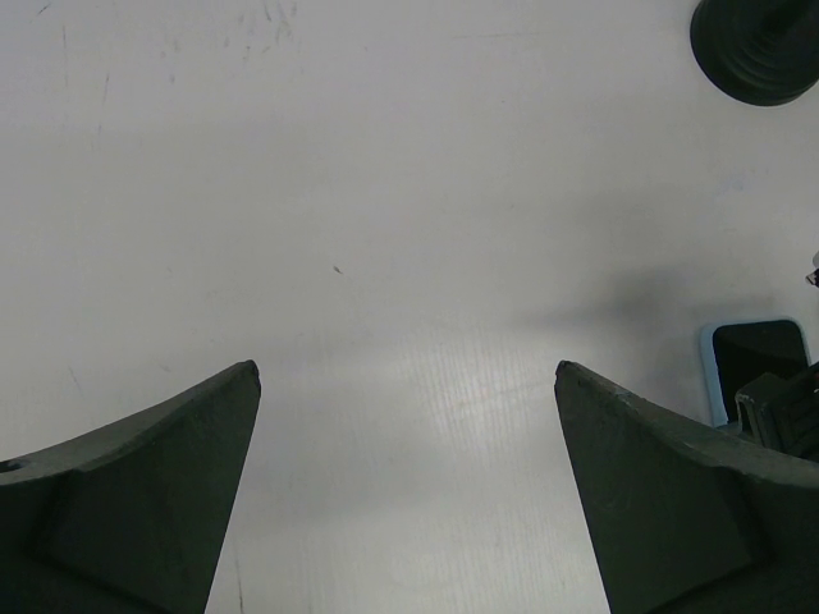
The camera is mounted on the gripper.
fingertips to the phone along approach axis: 5.0 inches
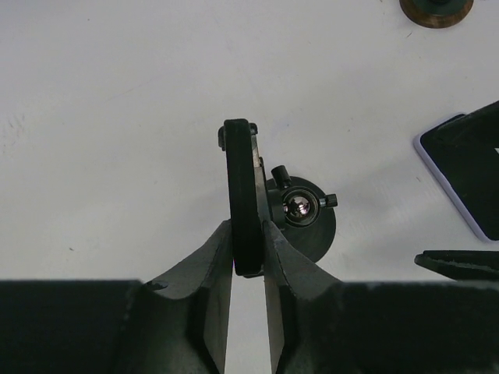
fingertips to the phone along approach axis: 6.6 inches
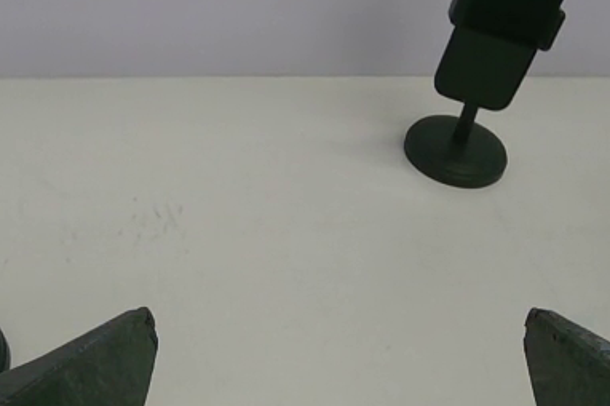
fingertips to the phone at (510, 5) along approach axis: 15.8 inches
